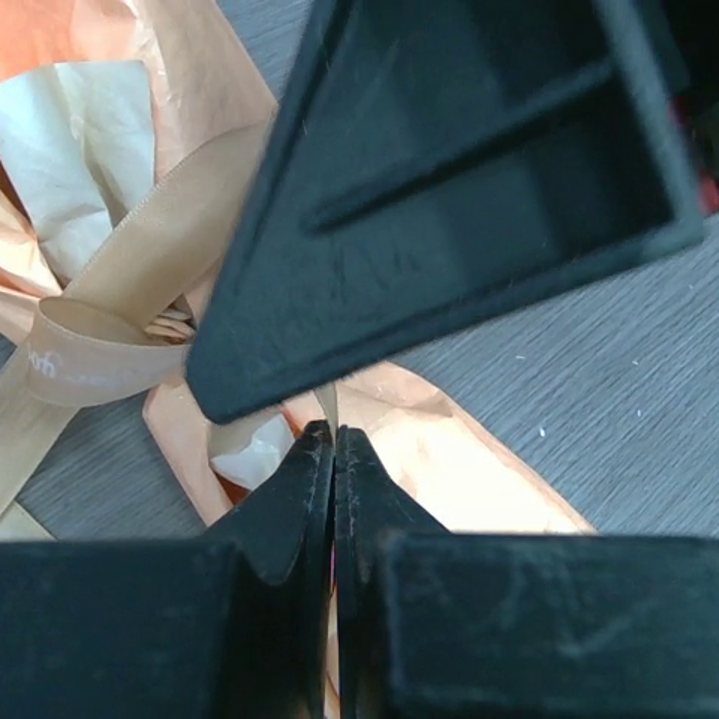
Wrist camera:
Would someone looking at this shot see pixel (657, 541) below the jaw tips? Yes.
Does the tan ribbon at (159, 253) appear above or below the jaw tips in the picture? Above.
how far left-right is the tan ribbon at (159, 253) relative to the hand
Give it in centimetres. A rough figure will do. Left by 5 centimetres.
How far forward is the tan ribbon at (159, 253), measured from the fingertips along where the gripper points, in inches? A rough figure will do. 2 inches.
